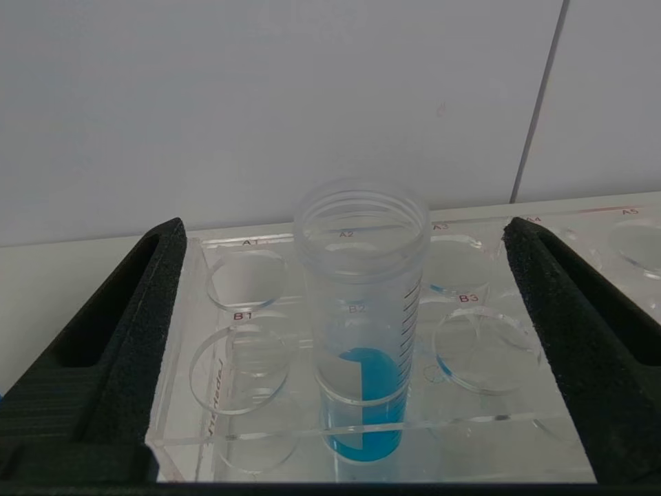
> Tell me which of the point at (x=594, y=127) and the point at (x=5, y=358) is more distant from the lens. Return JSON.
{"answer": "point at (x=594, y=127)"}
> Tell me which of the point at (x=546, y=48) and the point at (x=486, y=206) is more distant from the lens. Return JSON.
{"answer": "point at (x=486, y=206)"}
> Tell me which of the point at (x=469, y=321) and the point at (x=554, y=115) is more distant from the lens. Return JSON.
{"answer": "point at (x=554, y=115)"}
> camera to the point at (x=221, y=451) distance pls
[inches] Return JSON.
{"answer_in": 7.7}
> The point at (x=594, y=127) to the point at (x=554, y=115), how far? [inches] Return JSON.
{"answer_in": 1.2}
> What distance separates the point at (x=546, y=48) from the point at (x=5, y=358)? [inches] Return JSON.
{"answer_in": 13.1}
